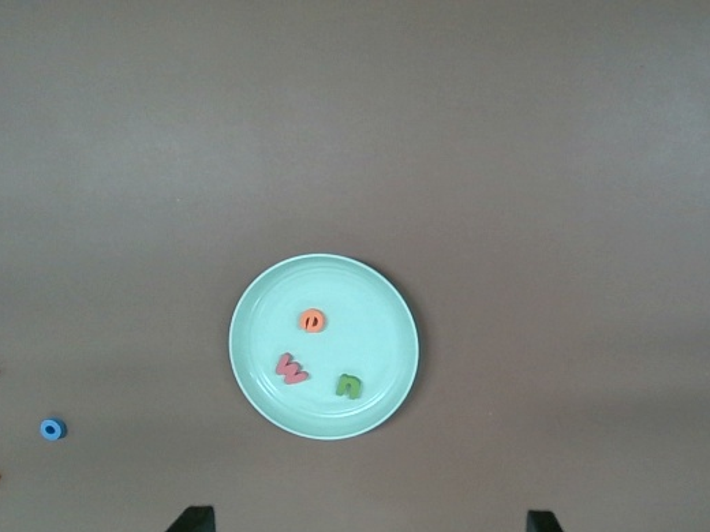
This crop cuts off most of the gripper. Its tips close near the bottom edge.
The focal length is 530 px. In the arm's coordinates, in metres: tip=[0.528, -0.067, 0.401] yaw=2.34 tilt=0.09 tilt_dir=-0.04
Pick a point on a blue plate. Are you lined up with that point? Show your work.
Blue plate: pixel (359, 364)
Spot straight below the gripper: (421, 317)
Error right in the picture ≈ -0.067 m
Error up in the picture ≈ -0.051 m
Picture right, in the arm's axes = (cos(yaw), sin(yaw)) = (cos(2.34), sin(2.34)) = (-0.696, 0.718)
Picture up, in the arm's axes = (-sin(yaw), cos(yaw)) = (-0.718, -0.696)
Move = error right * picture right + error up * picture up = -0.067 * (-0.696, 0.718) + (-0.051) * (-0.718, -0.696) = (0.083, -0.013) m
Target = tip + move = (0.528, -0.067) + (0.083, -0.013) = (0.611, -0.080) m
Distance to move = sqrt(0.083^2 + (-0.013)^2) = 0.084 m
Lined up (within 0.02 m)? 0.084 >= 0.02, so no
